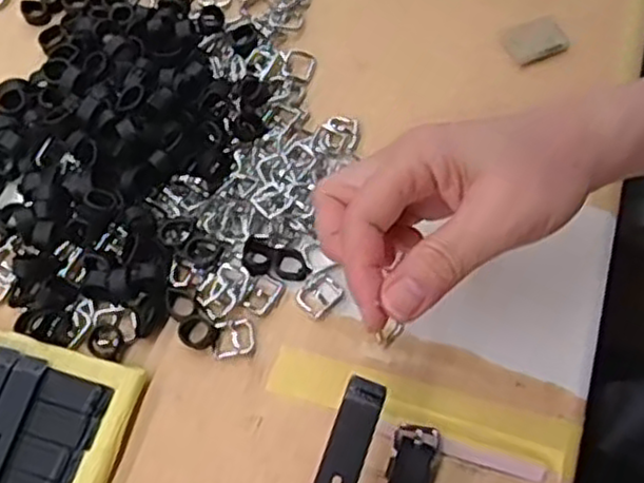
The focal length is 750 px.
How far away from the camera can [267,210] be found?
41.3cm

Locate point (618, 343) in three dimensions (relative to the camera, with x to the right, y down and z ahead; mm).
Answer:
(431, 147, 1114)

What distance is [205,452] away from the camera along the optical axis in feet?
1.211

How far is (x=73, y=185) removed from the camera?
41.6 centimetres

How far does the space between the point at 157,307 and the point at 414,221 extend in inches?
5.58

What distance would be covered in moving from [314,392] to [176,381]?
2.76 inches

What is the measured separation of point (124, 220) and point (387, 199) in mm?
161

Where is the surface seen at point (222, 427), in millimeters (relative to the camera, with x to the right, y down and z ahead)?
(-49, 90, 375)

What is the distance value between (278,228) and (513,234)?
145mm

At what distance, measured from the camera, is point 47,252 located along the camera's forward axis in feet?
1.325

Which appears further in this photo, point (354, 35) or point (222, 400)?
point (354, 35)

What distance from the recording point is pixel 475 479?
35.8cm

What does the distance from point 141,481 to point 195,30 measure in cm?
26.7

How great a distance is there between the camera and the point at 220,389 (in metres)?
0.383

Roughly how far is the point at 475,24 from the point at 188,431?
301 mm

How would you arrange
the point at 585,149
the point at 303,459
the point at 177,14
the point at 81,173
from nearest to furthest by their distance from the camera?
the point at 585,149
the point at 303,459
the point at 81,173
the point at 177,14

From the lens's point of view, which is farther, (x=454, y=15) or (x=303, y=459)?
(x=454, y=15)

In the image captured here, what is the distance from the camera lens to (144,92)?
0.421m

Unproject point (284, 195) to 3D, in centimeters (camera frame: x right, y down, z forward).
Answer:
(-2.1, -2.6, 41.6)

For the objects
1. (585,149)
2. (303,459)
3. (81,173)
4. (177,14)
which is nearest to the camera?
(585,149)

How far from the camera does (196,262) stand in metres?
0.406

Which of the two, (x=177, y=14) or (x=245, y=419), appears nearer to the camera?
(x=245, y=419)

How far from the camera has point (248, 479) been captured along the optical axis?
14.25 inches
